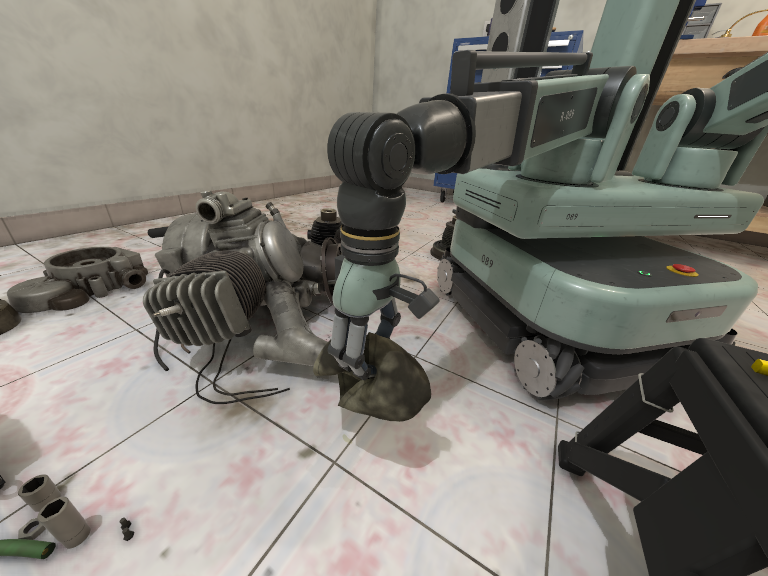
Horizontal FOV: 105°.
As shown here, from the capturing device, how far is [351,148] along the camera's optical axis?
23.6cm

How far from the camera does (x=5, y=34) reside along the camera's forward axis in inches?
37.54

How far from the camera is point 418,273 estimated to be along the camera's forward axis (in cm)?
110.9

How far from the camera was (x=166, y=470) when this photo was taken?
17.30 inches

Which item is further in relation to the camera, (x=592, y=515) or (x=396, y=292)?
(x=592, y=515)

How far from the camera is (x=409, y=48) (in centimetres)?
233.3

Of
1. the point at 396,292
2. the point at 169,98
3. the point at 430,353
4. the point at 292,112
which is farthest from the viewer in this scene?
the point at 292,112

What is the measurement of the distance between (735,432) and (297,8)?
98.18 inches

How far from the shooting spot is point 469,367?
67.8cm

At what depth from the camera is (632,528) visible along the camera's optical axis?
0.413 meters

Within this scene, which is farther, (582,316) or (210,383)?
(210,383)

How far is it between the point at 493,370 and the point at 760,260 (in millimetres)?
1926

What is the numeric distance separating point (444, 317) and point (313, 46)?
2100 millimetres

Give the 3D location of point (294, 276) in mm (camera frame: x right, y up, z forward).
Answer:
(-209, 27, 692)

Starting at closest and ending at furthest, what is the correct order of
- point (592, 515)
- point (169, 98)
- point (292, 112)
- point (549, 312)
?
point (592, 515), point (549, 312), point (169, 98), point (292, 112)

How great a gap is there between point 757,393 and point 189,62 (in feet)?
6.670

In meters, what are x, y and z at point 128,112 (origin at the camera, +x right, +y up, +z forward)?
(-1.087, 0.747, 1.263)

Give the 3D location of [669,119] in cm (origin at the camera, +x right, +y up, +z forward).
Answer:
(58.9, 34.8, 61.3)

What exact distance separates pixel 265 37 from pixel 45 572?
2.199m

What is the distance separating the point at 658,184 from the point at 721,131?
0.121 metres

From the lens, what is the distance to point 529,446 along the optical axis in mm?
513

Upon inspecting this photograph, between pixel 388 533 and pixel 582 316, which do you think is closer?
pixel 388 533

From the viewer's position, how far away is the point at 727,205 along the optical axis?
0.604 metres
